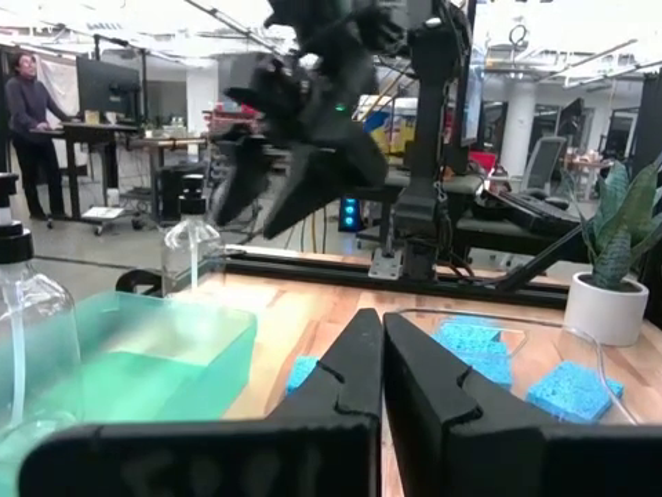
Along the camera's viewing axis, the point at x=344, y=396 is 2.6 inches out.
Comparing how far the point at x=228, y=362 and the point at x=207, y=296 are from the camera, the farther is the point at x=207, y=296.
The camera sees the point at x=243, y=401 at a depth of 17.1 inches.
